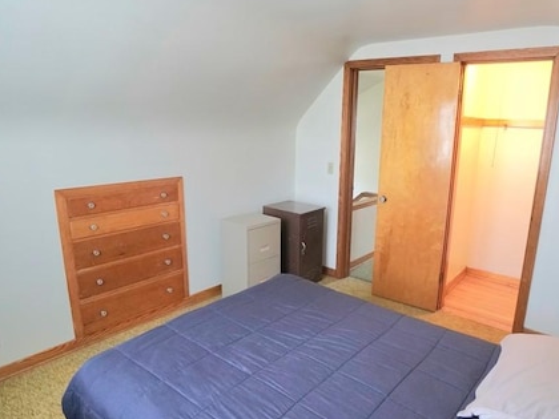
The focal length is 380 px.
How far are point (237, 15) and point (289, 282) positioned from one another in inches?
62.4

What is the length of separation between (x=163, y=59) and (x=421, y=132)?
188cm

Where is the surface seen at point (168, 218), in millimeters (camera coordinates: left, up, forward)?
(838, -71, 3061)

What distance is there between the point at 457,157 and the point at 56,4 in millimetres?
2563

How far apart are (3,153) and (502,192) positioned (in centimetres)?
392

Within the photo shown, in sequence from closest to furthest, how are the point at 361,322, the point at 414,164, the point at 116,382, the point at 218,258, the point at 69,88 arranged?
the point at 116,382 → the point at 361,322 → the point at 69,88 → the point at 414,164 → the point at 218,258

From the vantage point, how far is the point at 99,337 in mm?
2823

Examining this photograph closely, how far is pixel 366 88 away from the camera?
4.30 meters

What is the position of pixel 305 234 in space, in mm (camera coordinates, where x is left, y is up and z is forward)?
(-254, -232, 3480)

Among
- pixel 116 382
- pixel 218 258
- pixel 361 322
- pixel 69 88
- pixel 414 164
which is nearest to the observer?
pixel 116 382

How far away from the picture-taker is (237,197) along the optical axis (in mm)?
3493

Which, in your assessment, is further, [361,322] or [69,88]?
[69,88]

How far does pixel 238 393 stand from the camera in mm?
1396

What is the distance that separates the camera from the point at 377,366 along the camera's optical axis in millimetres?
1494

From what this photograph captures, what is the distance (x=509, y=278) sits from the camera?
11.7 feet

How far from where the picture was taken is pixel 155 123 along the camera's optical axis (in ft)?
9.24

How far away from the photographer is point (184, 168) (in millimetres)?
3083

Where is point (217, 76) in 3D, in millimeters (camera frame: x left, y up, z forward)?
(411, 918, 2673)

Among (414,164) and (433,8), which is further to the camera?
(414,164)

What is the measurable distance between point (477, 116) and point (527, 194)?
939 mm

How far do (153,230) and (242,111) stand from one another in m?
1.18

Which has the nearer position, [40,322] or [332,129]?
[40,322]

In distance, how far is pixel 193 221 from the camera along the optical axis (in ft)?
10.5
